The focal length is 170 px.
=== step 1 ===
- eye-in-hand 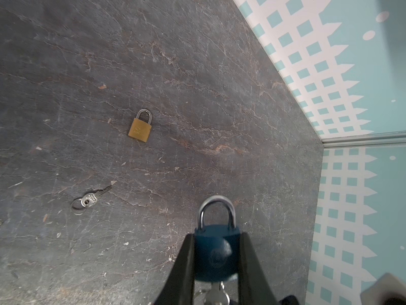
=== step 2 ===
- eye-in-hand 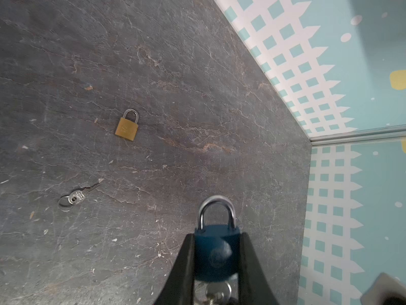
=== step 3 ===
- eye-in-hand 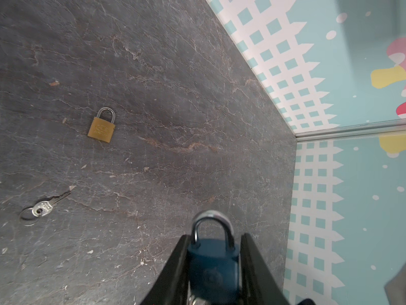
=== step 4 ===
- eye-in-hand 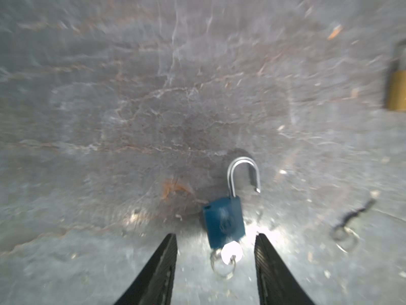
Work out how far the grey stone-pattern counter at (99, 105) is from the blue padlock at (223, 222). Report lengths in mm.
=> approximately 97 millimetres
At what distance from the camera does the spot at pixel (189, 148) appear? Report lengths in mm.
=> approximately 108 millimetres
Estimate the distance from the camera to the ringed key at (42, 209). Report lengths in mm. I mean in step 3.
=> approximately 191 millimetres
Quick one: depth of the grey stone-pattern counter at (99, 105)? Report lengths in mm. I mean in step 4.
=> approximately 101 millimetres
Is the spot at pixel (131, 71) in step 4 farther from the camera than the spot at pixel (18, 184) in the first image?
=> no
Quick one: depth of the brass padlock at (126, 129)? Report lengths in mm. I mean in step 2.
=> approximately 243 millimetres
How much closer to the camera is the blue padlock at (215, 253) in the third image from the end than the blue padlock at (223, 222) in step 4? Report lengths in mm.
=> 26 millimetres
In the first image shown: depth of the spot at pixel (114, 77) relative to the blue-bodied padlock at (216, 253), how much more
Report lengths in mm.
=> approximately 150 millimetres
